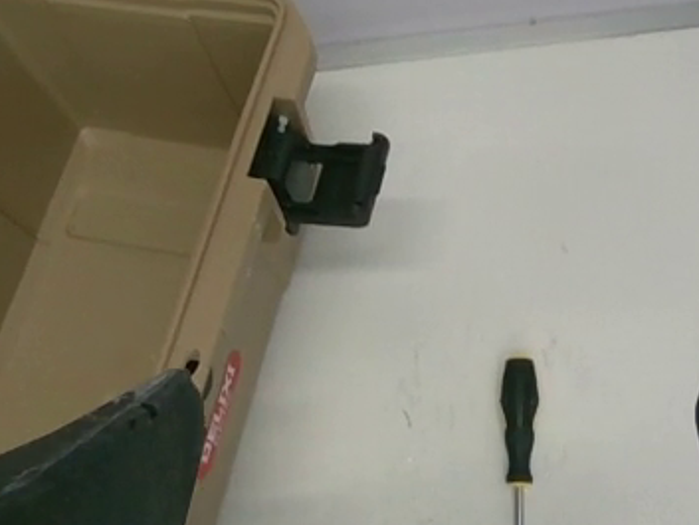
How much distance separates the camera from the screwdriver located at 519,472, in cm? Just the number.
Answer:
52.5
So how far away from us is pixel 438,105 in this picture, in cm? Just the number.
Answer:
65.6
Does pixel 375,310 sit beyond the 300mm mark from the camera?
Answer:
yes
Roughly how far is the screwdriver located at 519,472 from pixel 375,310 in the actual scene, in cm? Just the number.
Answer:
15.2
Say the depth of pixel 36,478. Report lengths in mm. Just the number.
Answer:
98
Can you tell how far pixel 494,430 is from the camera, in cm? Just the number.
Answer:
55.2
